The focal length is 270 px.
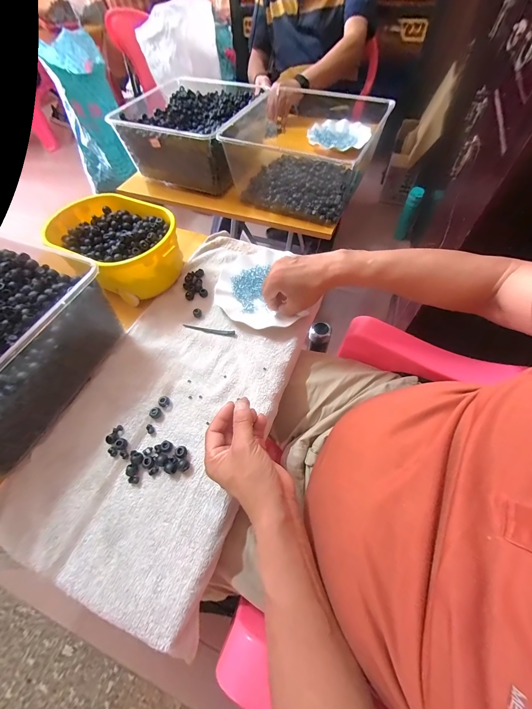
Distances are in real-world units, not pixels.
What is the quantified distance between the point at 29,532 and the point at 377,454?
41.7cm

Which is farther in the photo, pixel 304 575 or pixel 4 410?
pixel 4 410

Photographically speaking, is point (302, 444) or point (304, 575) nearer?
point (304, 575)

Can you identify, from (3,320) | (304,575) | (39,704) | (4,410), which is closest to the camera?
(304,575)

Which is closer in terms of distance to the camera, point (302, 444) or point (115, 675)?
point (302, 444)

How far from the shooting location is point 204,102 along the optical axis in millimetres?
732

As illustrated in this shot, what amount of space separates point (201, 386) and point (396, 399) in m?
0.271

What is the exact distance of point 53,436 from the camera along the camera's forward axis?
38.5 cm

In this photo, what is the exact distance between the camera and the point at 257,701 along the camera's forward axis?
0.253m

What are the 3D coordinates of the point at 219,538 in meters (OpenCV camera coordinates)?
(-0.055, 0.217, 0.320)

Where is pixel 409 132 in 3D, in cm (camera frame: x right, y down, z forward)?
(72.1, -111.4, 135.9)

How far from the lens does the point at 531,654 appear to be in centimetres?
14.2

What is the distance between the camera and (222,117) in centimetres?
69.9

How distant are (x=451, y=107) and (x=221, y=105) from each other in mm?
892

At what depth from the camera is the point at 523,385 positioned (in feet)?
0.755

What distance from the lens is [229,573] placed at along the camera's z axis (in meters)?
0.331

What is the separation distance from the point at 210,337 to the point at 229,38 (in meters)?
1.629

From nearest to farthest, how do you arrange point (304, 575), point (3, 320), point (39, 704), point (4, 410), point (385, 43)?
point (304, 575) → point (4, 410) → point (3, 320) → point (39, 704) → point (385, 43)

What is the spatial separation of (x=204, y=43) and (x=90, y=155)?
69.0 centimetres

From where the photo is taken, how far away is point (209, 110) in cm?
71.4

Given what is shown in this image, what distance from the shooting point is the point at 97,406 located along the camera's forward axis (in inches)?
16.12

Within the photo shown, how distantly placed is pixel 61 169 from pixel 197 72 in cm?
156.0

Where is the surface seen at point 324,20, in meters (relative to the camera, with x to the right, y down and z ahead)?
(0.197, -1.131, 0.918)
